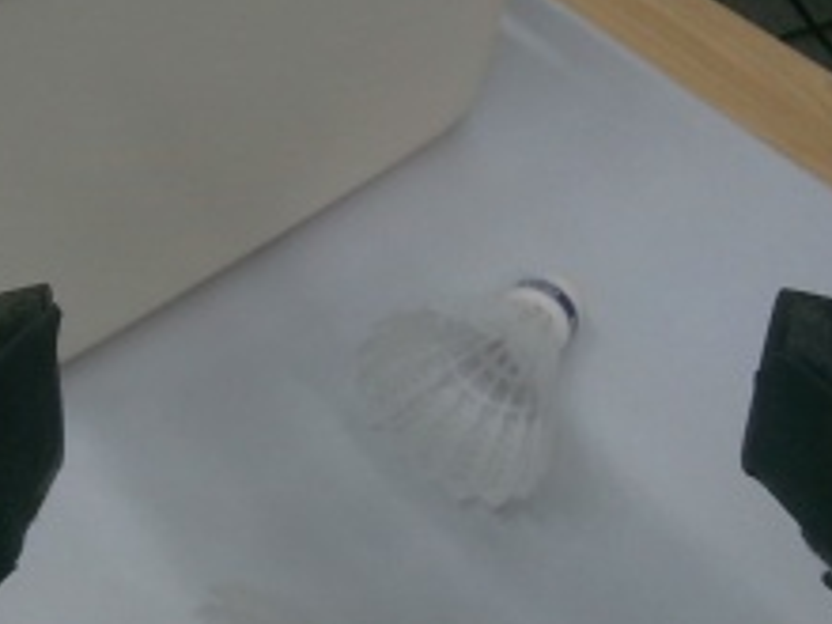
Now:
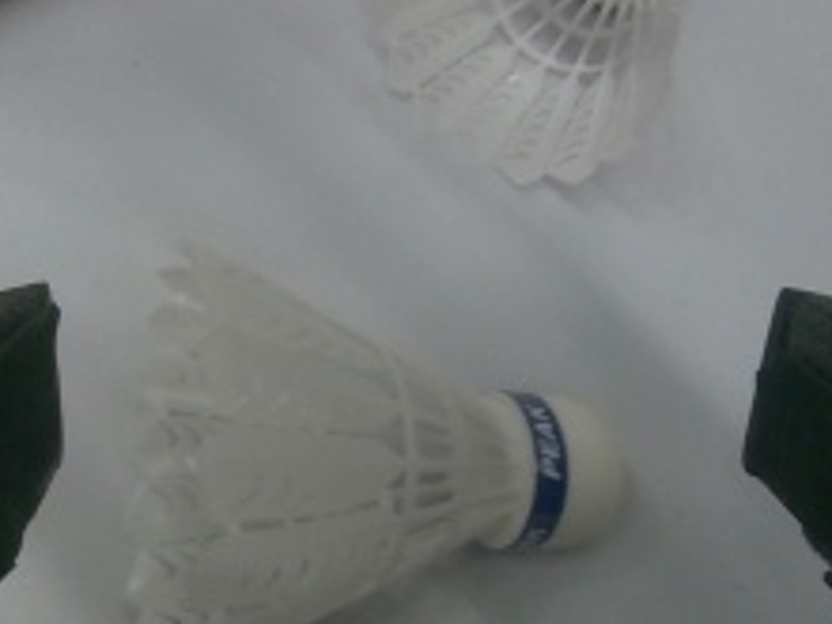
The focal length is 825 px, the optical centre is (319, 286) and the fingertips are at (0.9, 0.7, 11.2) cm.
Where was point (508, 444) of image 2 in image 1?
out of view
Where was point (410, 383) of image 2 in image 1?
out of view
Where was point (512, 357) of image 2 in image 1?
out of view
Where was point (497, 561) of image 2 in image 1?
out of view
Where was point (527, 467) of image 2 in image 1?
out of view
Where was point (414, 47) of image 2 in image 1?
[386, 390]
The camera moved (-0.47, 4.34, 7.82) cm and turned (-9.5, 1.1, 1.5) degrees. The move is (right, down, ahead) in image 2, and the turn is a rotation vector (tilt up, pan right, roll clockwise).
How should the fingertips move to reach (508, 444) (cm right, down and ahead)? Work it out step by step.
Match in image 1: out of view, so can't triangulate
Depth ≈ 12.7 cm
Right of the camera = (x - centre x) · depth / focal length = (508 - 319) · 12.7 / 825 = 2.9 cm
Down from the camera = (y - centre y) · depth / focal length = (444 - 286) · 12.7 / 825 = 2.4 cm
Offset = (right, down, depth) - fingertips = (2.9, 2.4, 12.7) - (0.9, 0.7, 11.2) = (2.0, 1.7, 1.5) cm
Would closing now pinch that exact spot? no
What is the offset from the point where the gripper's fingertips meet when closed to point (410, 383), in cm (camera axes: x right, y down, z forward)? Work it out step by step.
Match in image 1: out of view, so can't triangulate
Depth ≈ 12.1 cm
Right of the camera = (x - centre x) · depth / focal length = (410 - 319) · 12.1 / 825 = 1.3 cm
Down from the camera = (y - centre y) · depth / focal length = (383 - 286) · 12.1 / 825 = 1.4 cm
Offset = (right, down, depth) - fingertips = (1.3, 1.4, 12.1) - (0.9, 0.7, 11.2) = (0.4, 0.7, 0.9) cm
Would closing now pinch that exact spot? maybe
